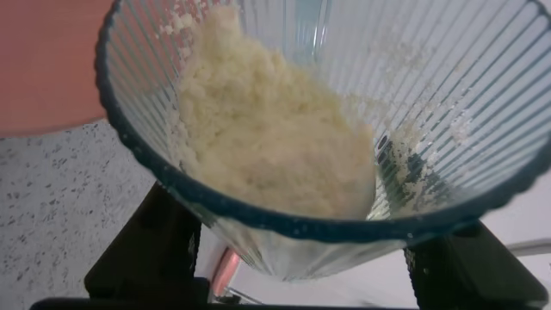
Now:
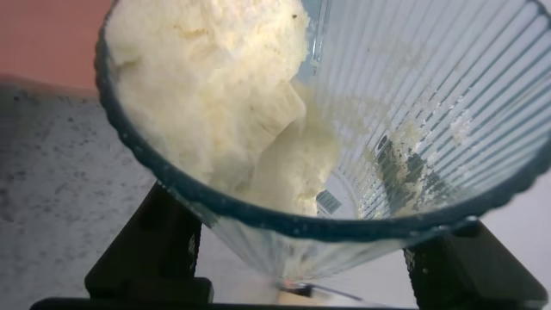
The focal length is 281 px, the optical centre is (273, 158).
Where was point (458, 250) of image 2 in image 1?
on the gripper
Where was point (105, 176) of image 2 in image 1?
[26, 176]
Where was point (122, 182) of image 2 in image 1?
[48, 185]
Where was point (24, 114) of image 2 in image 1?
out of view
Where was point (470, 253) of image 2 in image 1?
on the gripper
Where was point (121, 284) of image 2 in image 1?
on the gripper
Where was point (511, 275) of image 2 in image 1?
on the gripper
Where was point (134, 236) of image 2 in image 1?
on the gripper
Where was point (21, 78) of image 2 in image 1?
out of view
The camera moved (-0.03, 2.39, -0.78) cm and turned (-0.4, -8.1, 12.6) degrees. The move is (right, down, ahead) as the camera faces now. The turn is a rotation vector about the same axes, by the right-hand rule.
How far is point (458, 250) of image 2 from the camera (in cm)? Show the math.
Match in image 1: it moves with the camera, so can't triangulate
Depth ≈ 7.5 cm
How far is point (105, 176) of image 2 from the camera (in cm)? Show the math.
Match in image 1: (26, 176)
Lens distortion: small
Corrected for the turn = (26, 176) rotated by (0.4, 8.1, -12.6) degrees = (97, 216)
Parallax in y = 216 - 176 = 40 px
Pixels from centre = 216 - 158 = 58 px
Depth = (focal length * move down - pixels from centre * move ahead) / parallax = (281 * 2.39 - 58 * (-0.78)) / 40 = (671.59 - (-45.24)) / 40 = 716.83 / 40 = 17.9 cm
